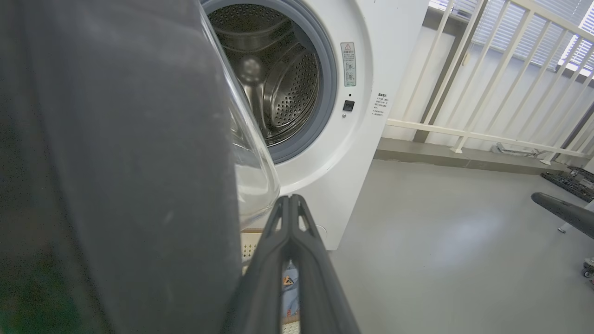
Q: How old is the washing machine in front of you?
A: Can't tell from the photo.
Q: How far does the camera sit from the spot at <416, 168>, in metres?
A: Roughly 1.299 meters
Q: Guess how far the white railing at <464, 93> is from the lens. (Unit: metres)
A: Roughly 1.246 meters
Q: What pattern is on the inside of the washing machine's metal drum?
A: The metal drum is dotted with many small holes.
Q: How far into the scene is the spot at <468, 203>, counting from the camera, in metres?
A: Roughly 1.063 meters
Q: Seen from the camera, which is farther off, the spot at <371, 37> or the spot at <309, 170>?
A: The spot at <309, 170>
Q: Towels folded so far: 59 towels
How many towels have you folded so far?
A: 59 towels.
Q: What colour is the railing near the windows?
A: White.
